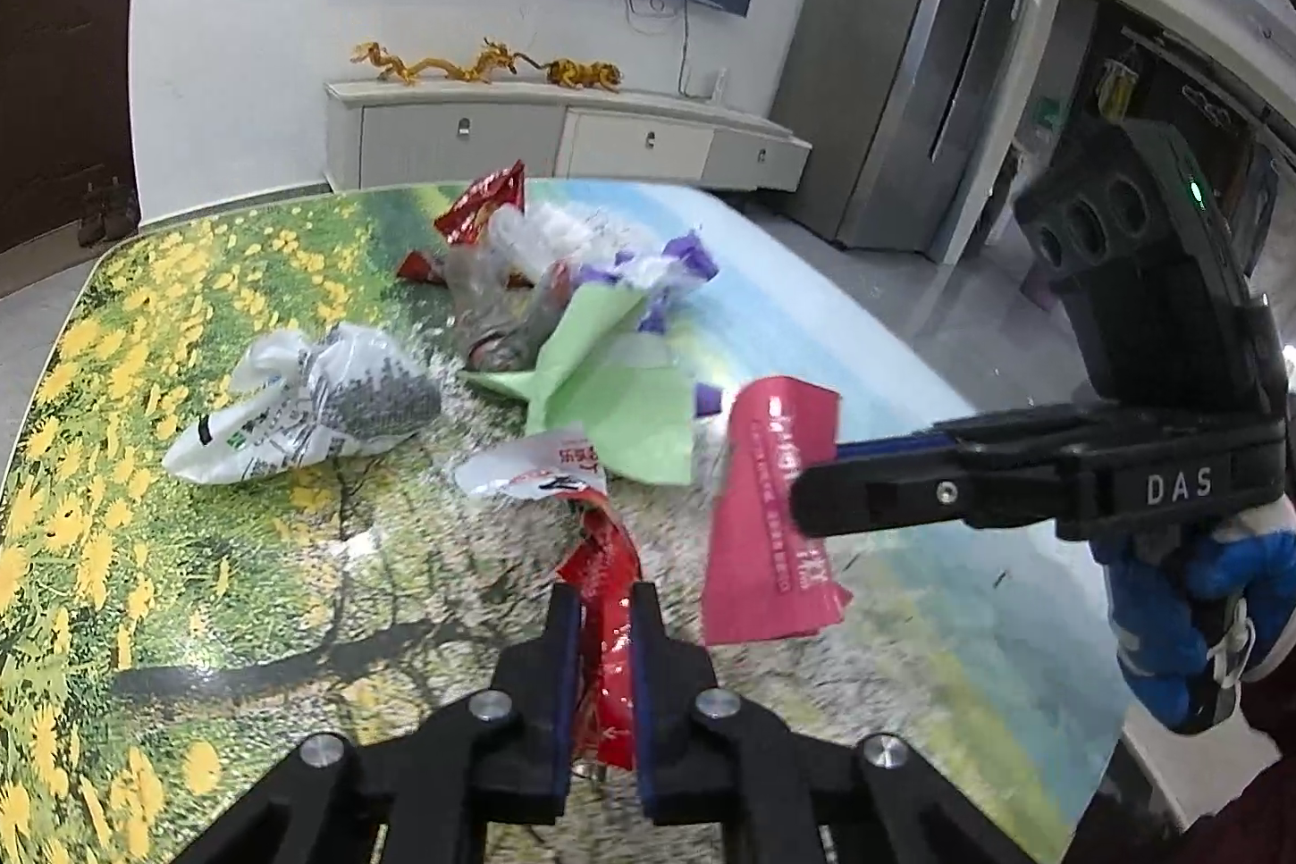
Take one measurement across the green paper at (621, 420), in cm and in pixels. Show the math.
Actual size ≈ 6.8 cm
Opposite edges: (554, 333), (669, 483)
Size in the image = sqrt((669 - 554)^2 + (483 - 333)^2) = 189 px
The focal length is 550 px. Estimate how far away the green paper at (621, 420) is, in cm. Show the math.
Distance from the camera = focal length * actual size / size in the image = 550 * 6.8 / 189 = 19.8 cm
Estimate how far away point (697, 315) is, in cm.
33.2
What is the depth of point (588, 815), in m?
0.127
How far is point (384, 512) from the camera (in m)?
0.186
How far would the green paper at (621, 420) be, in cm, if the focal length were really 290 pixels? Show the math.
Distance from the camera = focal length * actual size / size in the image = 290 * 6.8 / 189 = 10.4 cm
